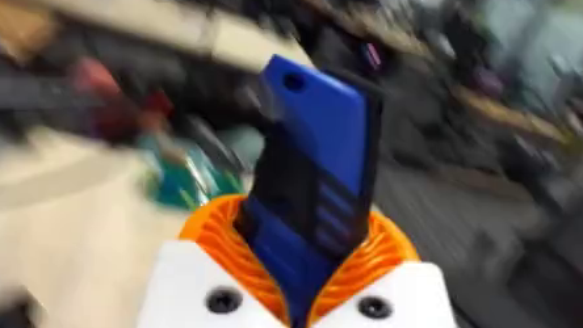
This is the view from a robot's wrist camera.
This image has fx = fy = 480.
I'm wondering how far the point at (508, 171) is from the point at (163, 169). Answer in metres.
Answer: About 4.320 metres
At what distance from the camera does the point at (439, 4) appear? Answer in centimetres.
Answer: About 453.7 centimetres
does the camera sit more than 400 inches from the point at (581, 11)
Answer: No
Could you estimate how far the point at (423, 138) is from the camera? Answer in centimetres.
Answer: About 443.3 centimetres
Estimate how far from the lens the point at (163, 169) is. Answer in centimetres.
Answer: About 81.9 centimetres
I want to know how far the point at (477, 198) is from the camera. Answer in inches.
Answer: About 158.0 inches
